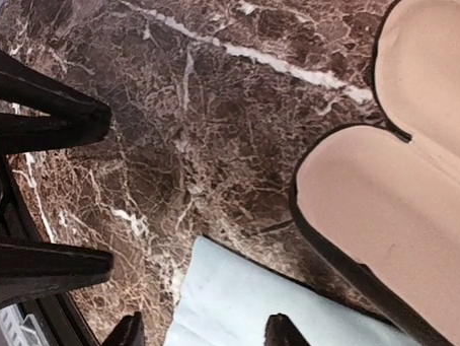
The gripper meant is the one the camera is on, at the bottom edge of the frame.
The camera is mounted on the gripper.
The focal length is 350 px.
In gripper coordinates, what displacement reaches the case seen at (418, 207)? right 8.0 centimetres / up 2.2 centimetres / forward 3.0 centimetres
